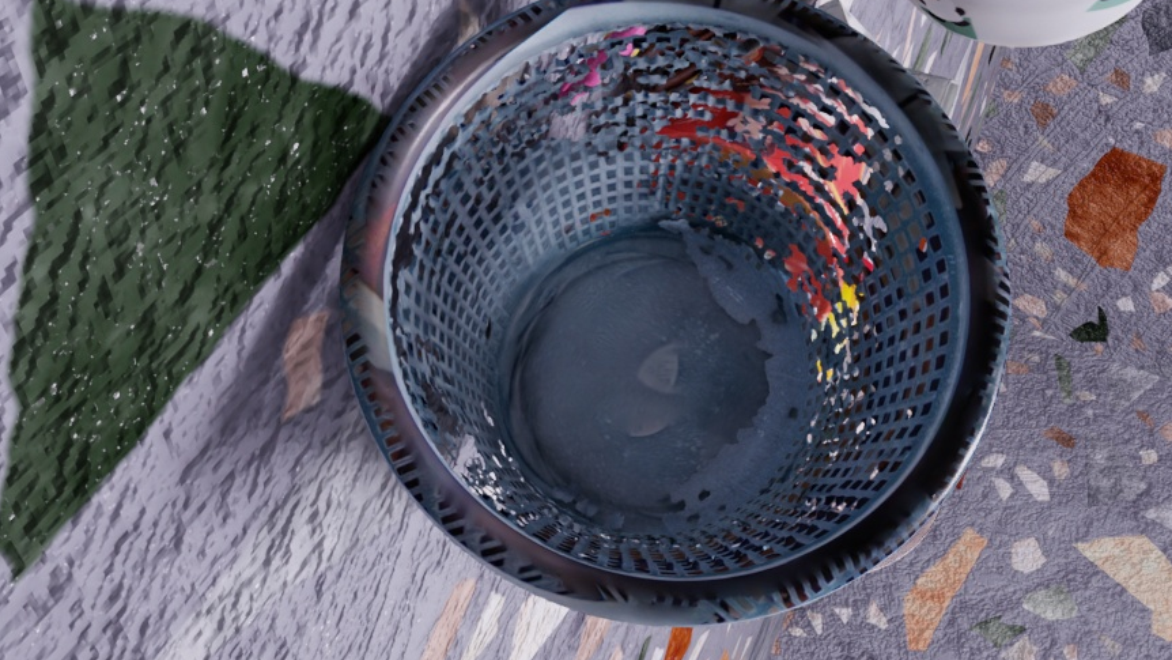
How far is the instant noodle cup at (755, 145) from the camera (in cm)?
65.7
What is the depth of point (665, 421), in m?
0.781
